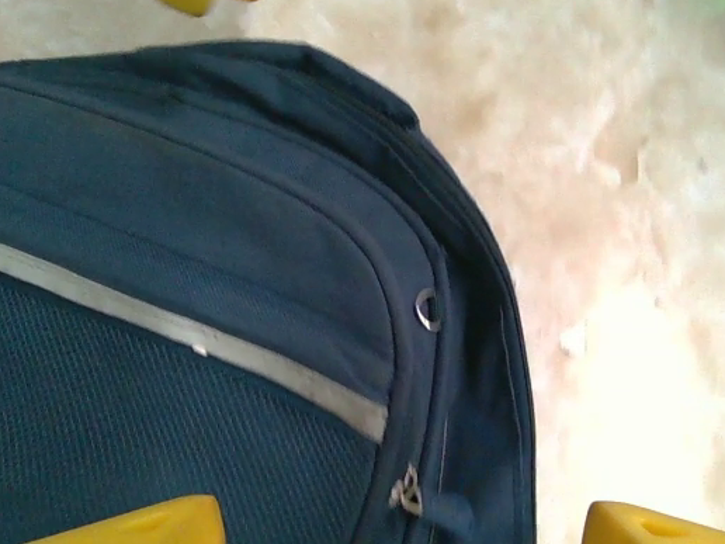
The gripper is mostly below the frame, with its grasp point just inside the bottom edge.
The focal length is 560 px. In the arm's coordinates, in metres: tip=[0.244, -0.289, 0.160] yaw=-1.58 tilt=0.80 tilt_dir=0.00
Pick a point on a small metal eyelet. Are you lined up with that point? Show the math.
Small metal eyelet: at (426, 311)
Going straight down, the gripper lands at: (403, 526)
Gap right in the image ≈ 0.007 m
Gap up in the image ≈ 0.067 m
Image right, in the arm's axes = (cos(yaw), sin(yaw)) = (cos(-1.58), sin(-1.58)) = (-0.009, -1.000)
Image up, in the arm's axes = (-sin(yaw), cos(yaw)) = (1.000, -0.009)
Move = gap right × image right + gap up × image up = 0.007 × (-0.009, -1.000) + 0.067 × (1.000, -0.009) = (0.067, -0.008) m
New position = tip + move = (0.244, -0.289) + (0.067, -0.008) = (0.311, -0.297) m
Distance to move = √(0.067² + (-0.008)²) = 0.067 m
Lined up (within 0.02 m)? 0.067 ≥ 0.02, so no
